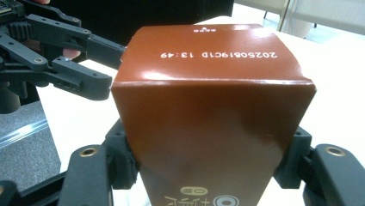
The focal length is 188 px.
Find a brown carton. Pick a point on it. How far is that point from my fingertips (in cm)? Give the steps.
Where the fingertips would meet: pixel (197, 114), depth ≈ 11.2 cm
Brown carton: pixel (211, 125), depth ≈ 6.1 cm
Ahead = object depth - fingertip depth = 6.1 - 11.2 = -5.1 cm
Right of the fingertips ≈ 0.1 cm
Down from the fingertips ≈ 0.1 cm
Distance = √(ahead² + right² + down²) = √((-5.1)² + 0.1² + 0.1²) = 5.1 cm
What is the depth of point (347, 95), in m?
0.319
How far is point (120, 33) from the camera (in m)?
1.221
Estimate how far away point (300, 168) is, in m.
0.072
